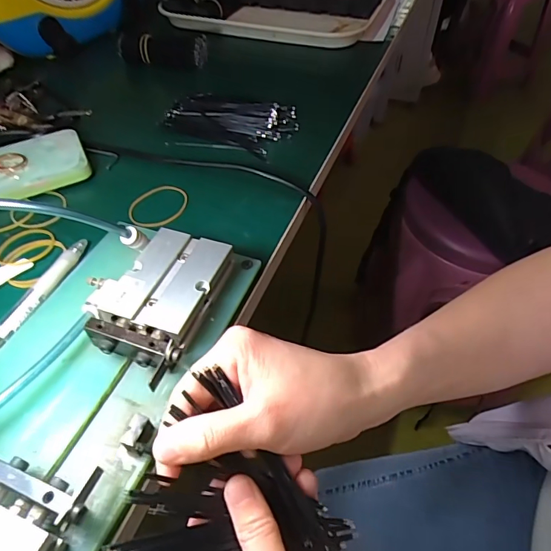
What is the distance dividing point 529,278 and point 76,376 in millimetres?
295

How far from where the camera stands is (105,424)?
0.23 metres

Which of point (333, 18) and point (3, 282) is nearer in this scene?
point (3, 282)

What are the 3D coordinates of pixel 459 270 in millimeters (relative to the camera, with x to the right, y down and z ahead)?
(293, -8, 696)

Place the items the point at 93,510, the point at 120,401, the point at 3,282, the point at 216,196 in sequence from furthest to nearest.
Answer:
the point at 216,196 > the point at 3,282 > the point at 120,401 > the point at 93,510

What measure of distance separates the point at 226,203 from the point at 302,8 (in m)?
0.42

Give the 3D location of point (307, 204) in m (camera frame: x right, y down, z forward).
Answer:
(0.027, -0.059, 0.368)

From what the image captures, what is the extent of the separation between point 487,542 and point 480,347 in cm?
23.6

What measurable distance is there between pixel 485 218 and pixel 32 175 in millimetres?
625

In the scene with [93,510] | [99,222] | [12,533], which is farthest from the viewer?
[99,222]

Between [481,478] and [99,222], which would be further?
[481,478]

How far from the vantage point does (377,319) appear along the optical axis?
0.94m

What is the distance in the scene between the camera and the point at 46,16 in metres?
0.52

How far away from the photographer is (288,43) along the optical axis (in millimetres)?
572

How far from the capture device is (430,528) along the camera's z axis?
1.269 feet

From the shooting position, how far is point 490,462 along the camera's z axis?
0.41 meters

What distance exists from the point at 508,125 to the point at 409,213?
1227 mm

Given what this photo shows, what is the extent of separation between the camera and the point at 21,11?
498mm

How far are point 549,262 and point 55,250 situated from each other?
35.4cm

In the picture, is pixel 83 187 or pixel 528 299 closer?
pixel 528 299

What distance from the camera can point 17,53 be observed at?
52.7 cm

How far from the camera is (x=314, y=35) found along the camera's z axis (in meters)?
0.54

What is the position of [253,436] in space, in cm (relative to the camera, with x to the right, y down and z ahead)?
(-1.0, 7.1, 19.3)
